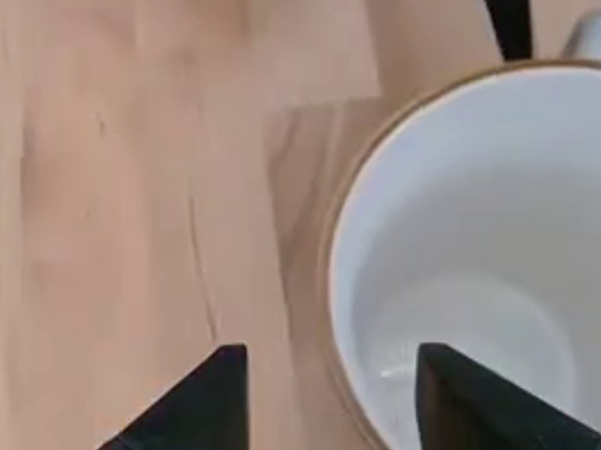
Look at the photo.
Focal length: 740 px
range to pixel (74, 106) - 28.5 centimeters
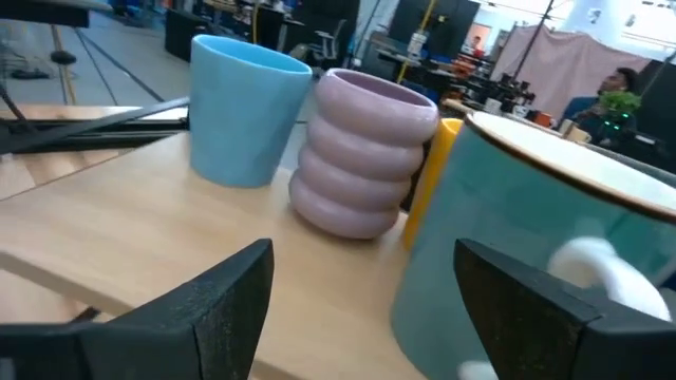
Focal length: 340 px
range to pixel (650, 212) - 11.3 centimeters
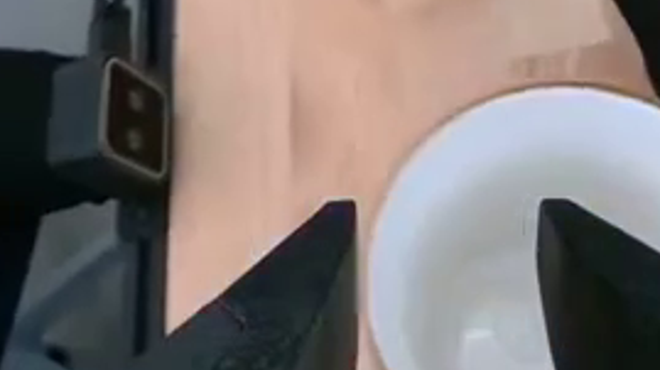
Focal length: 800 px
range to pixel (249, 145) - 34.9 centimeters
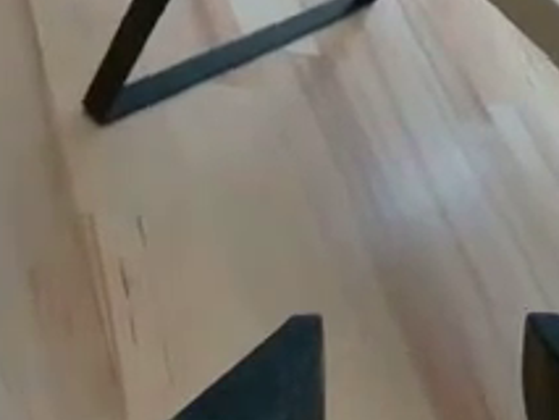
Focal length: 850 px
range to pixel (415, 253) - 34.9 centimeters
